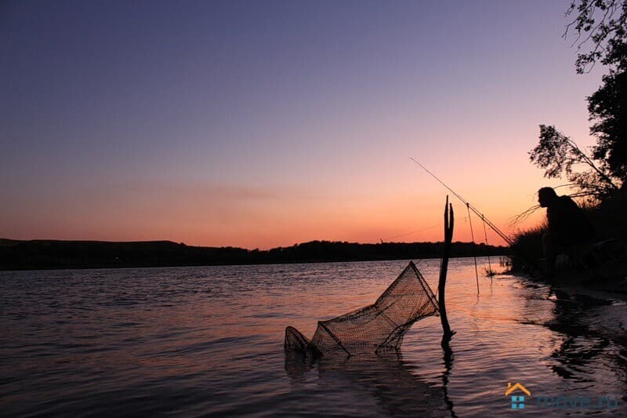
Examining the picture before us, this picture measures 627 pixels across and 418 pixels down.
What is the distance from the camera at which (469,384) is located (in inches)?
236

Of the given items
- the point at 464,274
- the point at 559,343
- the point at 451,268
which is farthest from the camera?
the point at 451,268

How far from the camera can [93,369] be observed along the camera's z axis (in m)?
8.15

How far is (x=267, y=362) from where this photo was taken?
821cm

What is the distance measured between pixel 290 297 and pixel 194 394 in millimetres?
15739

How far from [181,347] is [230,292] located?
1682 centimetres

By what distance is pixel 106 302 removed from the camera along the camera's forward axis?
71.0 feet

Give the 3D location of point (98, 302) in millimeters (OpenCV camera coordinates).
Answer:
(-10118, 4386, 21719)

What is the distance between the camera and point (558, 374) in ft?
19.7

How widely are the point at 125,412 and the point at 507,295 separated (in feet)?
47.0

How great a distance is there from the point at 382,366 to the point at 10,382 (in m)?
5.93

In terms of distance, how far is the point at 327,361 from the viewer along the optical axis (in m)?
7.86

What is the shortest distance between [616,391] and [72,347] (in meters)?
10.5

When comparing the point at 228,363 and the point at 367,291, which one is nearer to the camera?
the point at 228,363

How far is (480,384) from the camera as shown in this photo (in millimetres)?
5945

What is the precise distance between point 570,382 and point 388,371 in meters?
2.47

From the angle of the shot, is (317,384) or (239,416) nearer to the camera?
(239,416)

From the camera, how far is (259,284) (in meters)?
33.3

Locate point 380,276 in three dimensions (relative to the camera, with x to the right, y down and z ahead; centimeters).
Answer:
(578, 582, 3984)

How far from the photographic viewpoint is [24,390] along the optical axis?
22.5 ft

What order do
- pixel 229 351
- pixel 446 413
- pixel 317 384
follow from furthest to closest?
pixel 229 351 → pixel 317 384 → pixel 446 413

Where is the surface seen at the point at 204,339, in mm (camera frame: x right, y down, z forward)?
(-2598, 3133, 11055)

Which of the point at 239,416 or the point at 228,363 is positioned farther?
the point at 228,363
